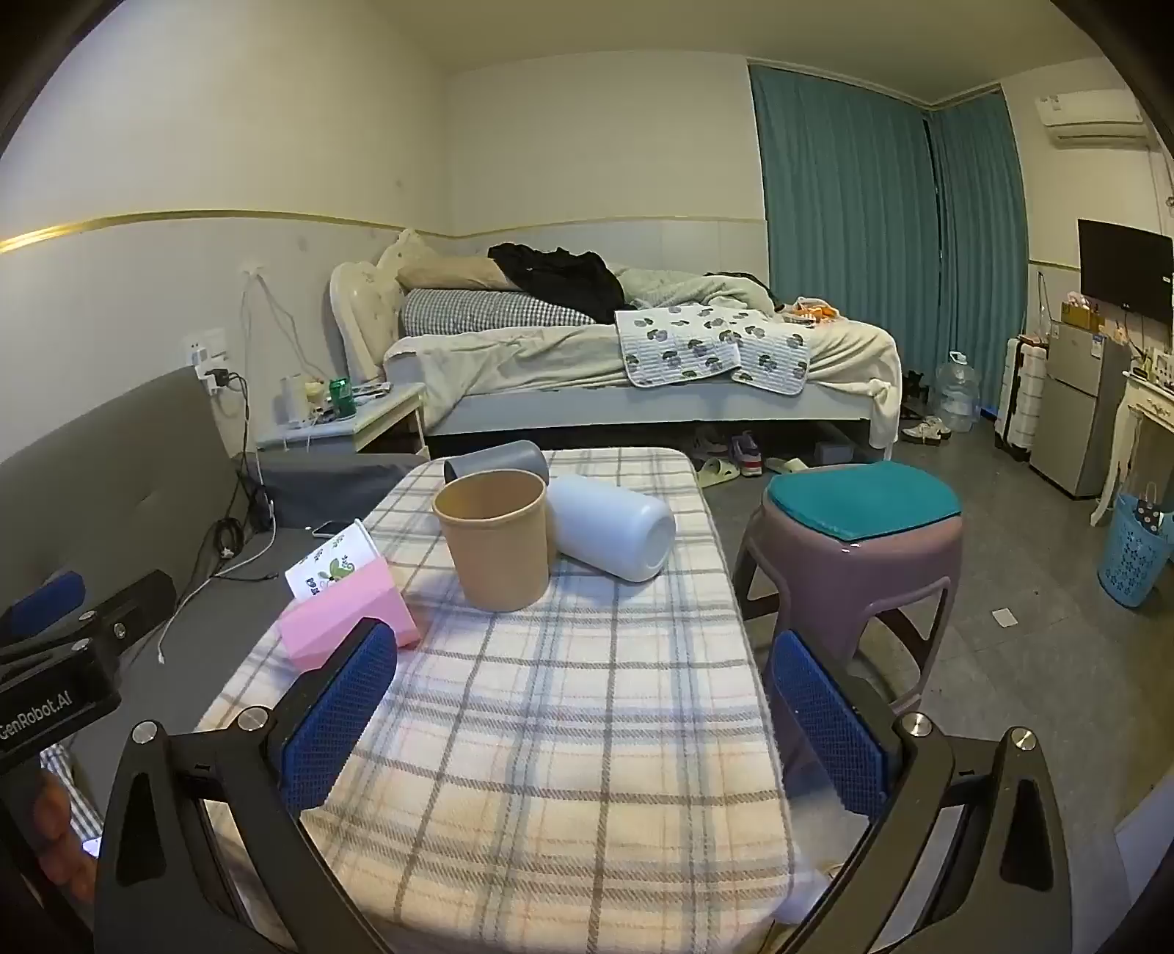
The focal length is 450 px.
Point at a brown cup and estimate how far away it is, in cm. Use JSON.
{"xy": [491, 544], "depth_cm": 31.1}
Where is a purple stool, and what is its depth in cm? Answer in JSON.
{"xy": [899, 555], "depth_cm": 45.2}
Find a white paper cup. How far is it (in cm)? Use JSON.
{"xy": [352, 548], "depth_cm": 32.9}
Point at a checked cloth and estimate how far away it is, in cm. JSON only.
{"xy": [560, 773], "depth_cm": 21.2}
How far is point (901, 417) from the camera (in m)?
2.183
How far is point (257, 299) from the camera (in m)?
1.027
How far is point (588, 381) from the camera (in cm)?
152.1
